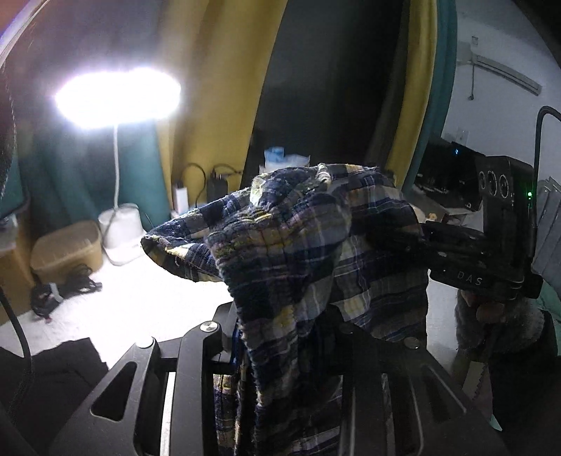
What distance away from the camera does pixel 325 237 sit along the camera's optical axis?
8.4 cm

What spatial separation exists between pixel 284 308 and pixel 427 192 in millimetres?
1474

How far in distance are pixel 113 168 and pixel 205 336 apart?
1.239 ft

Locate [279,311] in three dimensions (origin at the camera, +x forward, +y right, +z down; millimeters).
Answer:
(72, 0, 28)

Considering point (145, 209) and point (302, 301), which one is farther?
point (145, 209)

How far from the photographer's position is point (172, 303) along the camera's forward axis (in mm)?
284

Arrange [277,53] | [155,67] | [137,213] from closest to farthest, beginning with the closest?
[155,67] → [137,213] → [277,53]

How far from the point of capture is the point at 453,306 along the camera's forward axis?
327mm

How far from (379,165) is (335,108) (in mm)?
329

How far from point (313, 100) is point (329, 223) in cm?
65.9

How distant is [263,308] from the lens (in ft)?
0.23

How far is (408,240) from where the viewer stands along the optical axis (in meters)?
0.15

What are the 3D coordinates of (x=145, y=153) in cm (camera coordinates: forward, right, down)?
(30.2, -23.0, -13.4)

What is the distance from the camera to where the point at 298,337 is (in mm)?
78

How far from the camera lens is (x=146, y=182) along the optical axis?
1.138 feet

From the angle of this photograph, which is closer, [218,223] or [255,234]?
[255,234]

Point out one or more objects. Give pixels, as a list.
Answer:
- fuzzy grey cuff (505,326)

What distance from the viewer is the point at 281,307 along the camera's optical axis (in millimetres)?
73
